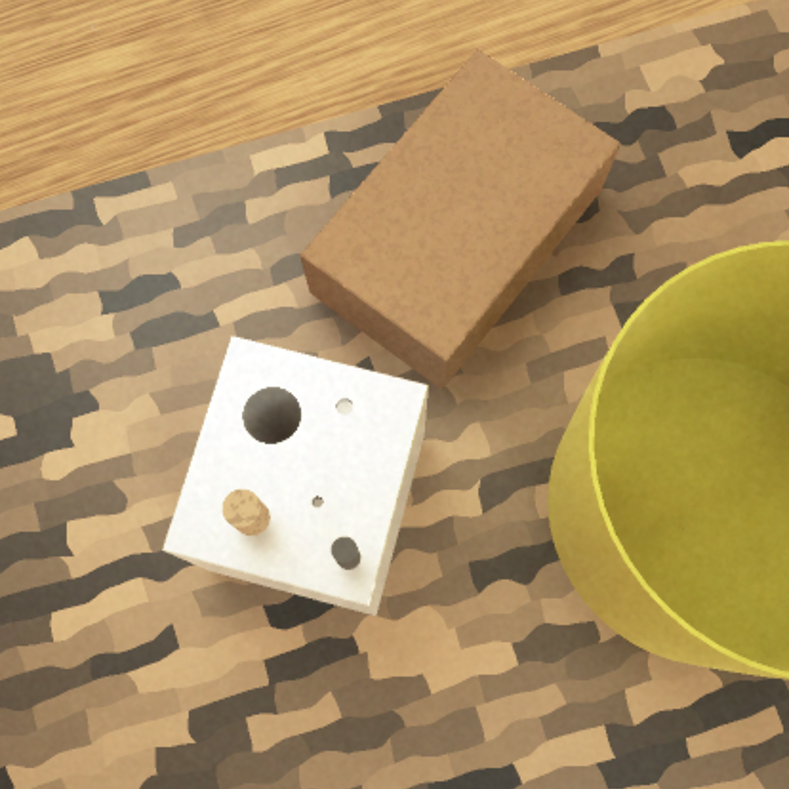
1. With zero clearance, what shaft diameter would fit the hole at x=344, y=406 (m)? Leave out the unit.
0.007
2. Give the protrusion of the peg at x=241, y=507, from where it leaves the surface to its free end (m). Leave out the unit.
0.022
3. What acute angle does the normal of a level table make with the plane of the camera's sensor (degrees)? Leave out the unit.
74
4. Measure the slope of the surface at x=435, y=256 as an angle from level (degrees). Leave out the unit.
0
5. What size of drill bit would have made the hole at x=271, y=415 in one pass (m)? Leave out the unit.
0.022
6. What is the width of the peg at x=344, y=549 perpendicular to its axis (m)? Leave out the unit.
0.009
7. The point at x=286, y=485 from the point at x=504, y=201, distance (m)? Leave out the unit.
0.159
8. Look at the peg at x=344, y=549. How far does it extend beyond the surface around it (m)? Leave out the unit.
0.023
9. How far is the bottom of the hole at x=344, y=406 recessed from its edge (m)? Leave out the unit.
0.005
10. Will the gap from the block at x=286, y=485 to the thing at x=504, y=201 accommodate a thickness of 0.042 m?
no
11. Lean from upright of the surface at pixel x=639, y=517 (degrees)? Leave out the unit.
90
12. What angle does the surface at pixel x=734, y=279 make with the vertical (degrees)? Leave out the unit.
2
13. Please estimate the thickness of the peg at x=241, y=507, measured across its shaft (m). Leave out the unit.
0.013
